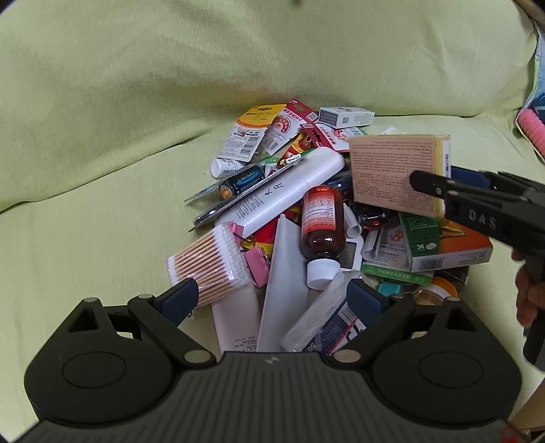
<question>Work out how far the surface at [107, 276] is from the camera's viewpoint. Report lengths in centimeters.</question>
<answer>approximately 24 cm</answer>
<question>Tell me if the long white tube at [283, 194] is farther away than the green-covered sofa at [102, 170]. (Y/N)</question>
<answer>N</answer>
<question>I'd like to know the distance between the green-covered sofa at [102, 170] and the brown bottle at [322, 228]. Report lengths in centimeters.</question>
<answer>approximately 36 cm</answer>
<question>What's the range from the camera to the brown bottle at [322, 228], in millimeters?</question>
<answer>approximately 222 mm</answer>
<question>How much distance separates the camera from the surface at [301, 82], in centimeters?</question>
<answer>approximately 36 cm</answer>
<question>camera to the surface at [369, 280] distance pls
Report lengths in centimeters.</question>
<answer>approximately 23 cm</answer>
